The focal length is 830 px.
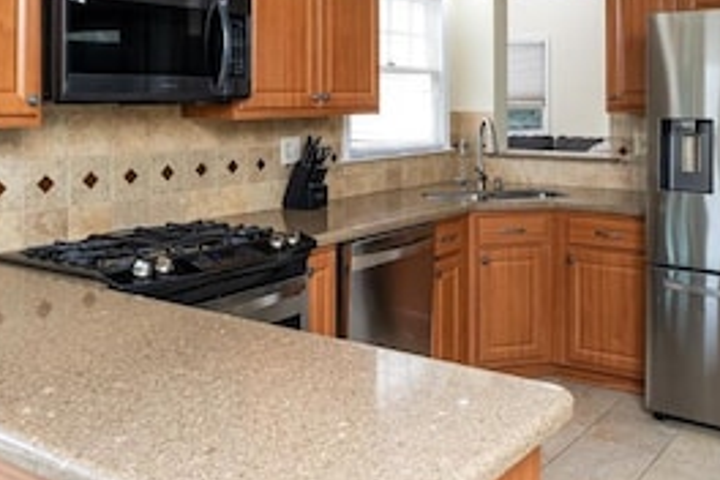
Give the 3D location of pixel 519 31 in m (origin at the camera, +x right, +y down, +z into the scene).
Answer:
(1.54, -2.02, 7.73)

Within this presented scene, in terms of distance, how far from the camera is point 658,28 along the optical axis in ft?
11.2

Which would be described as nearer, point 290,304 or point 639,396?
point 290,304

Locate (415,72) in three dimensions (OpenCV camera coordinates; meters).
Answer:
(0.32, -0.96, 4.61)

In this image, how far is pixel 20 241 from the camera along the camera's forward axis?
9.13 feet

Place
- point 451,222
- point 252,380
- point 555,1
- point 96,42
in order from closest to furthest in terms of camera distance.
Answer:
point 252,380 < point 96,42 < point 451,222 < point 555,1

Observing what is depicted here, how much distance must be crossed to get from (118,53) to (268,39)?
0.71m

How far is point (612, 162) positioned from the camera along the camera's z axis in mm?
4413

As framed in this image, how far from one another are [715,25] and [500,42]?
1.74 meters

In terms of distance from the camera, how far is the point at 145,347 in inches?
66.7

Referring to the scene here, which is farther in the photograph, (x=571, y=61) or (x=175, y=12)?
(x=571, y=61)

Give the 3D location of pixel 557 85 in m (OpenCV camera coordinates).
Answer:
(1.88, -1.46, 7.63)

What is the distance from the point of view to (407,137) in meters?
4.63

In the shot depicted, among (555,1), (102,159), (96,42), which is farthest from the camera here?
(555,1)

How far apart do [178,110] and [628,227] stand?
2119mm

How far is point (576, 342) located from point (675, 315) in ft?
2.20

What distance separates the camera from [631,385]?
4.02 m

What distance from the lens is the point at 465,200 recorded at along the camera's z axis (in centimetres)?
413

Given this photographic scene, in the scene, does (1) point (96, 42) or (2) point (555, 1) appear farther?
(2) point (555, 1)

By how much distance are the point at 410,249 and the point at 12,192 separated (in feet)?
5.08

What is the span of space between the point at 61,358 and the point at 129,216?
152 cm

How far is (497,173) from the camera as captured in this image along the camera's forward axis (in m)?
4.81

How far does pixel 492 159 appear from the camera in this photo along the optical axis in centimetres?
481
